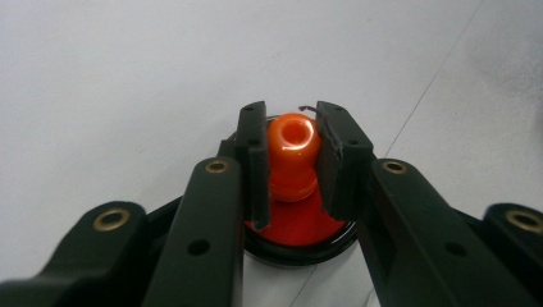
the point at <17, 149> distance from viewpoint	12.4 centimeters.
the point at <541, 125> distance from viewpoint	16.1 centimeters.
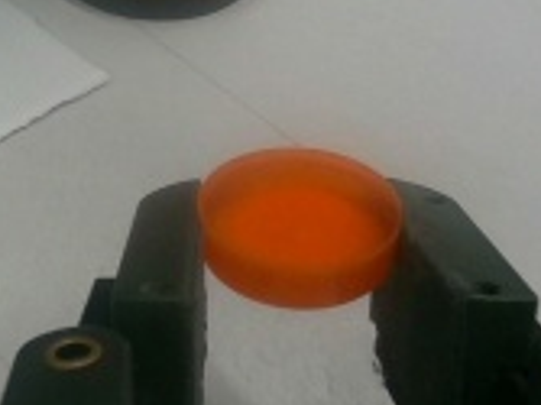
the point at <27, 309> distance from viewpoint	14.5 centimeters.
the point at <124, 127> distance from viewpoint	18.4 centimeters.
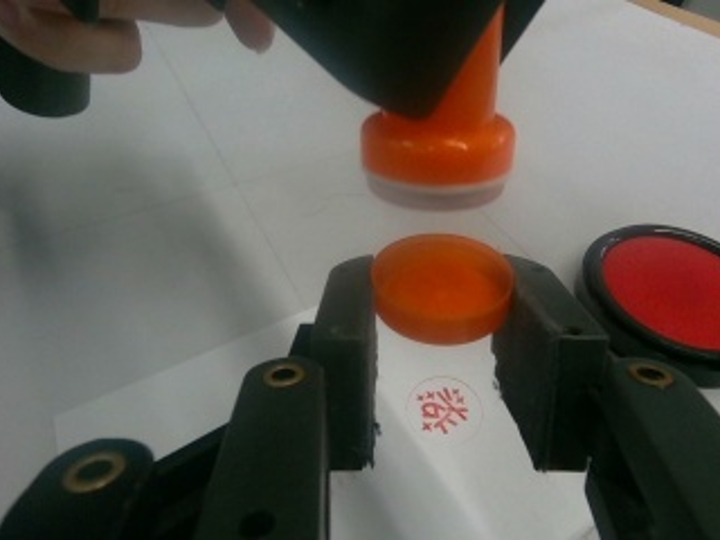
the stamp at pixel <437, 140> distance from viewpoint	7.3 centimeters.
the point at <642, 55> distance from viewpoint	33.6 centimeters.
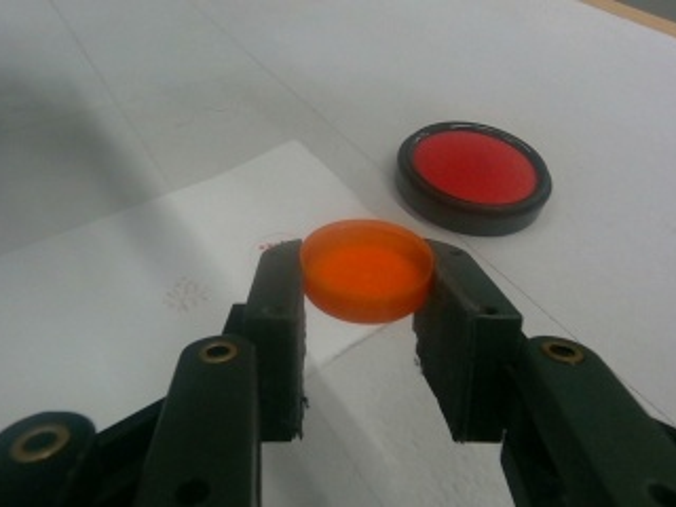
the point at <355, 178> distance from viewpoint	21.8 centimeters.
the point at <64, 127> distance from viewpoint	23.3 centimeters.
